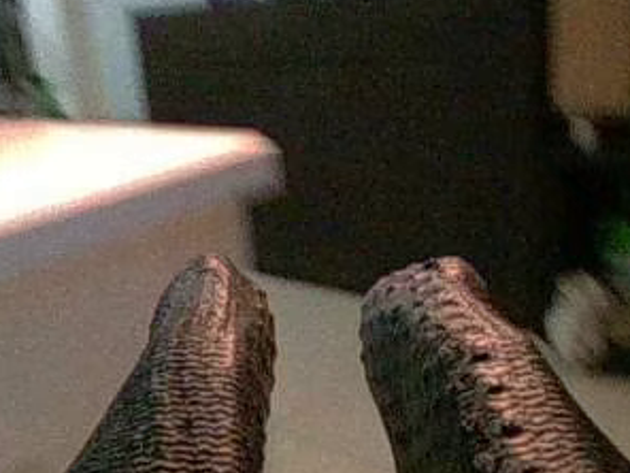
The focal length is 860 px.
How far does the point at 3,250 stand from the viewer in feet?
1.579

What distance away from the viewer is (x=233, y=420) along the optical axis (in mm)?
68

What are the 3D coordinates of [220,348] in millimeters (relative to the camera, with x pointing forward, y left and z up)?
(74, 8, -10)

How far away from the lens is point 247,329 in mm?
78

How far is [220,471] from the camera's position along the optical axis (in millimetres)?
64

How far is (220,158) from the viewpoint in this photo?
0.602 m

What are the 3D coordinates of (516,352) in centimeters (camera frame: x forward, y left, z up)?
(7.7, -1.7, -1.0)

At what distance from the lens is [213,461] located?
0.212 feet

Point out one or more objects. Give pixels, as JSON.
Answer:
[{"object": "dark cabinet", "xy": [424, 107]}]

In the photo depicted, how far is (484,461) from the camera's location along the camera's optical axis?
0.068 meters

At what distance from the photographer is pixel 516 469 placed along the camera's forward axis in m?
0.066
